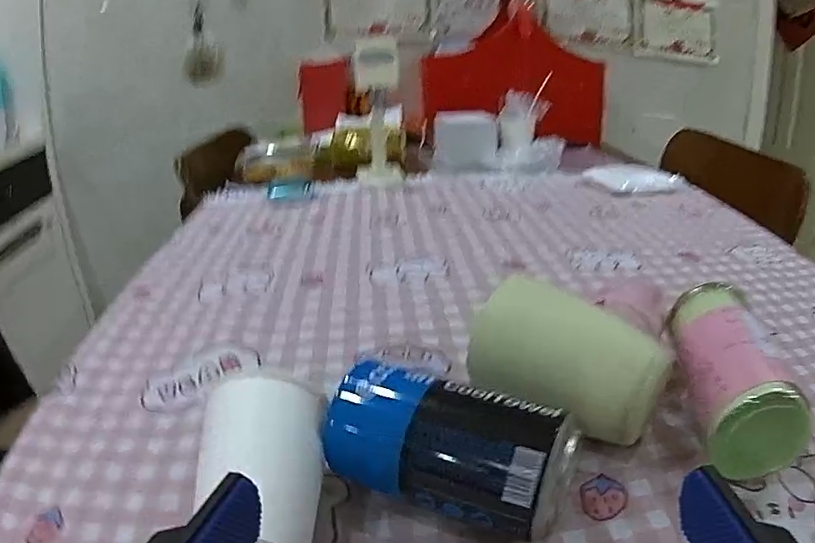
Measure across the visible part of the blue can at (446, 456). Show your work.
Real size ~ 5.9 cm
Endpoints: (432, 510), (466, 384)
Size in the image = sqrt((466 - 432)**2 + (510 - 384)**2) = 131 px
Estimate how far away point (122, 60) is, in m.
0.972
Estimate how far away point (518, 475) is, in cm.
20.3
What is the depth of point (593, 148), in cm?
102.6
